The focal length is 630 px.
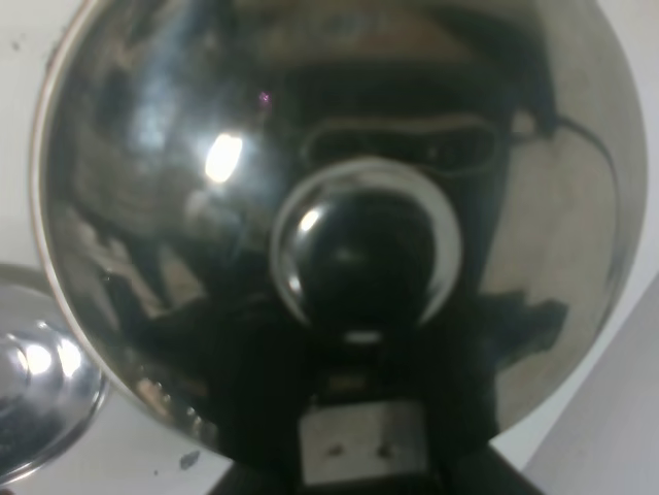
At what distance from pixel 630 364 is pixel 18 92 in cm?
41.7

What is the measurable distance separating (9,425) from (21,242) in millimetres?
74

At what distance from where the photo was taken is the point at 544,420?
46.6cm

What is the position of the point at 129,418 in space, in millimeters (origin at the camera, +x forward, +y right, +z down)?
(248, -79, 66)

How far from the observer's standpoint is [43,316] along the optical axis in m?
0.204

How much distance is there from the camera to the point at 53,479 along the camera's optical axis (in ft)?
0.811

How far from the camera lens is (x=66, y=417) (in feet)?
0.754

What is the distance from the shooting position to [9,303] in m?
0.196

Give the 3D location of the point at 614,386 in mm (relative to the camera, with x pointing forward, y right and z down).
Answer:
(449, 200, 97)

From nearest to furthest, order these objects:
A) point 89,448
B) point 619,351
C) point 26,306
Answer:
point 26,306, point 89,448, point 619,351

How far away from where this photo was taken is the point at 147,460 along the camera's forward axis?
26.6cm

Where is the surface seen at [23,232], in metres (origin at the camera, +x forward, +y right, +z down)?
(0.187, -0.091, -0.005)

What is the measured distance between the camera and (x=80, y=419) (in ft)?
0.766

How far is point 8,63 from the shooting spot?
0.162 meters

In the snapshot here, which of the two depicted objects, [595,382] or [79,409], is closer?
[79,409]

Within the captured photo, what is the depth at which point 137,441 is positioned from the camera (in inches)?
10.12

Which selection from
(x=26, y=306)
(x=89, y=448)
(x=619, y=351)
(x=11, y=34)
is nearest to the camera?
(x=11, y=34)

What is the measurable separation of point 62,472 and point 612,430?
1.202 ft

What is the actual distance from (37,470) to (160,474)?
2.06 inches

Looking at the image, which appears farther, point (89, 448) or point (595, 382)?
point (595, 382)

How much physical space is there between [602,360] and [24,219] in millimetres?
404

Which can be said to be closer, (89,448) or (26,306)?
(26,306)

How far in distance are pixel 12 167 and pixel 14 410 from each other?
0.299ft
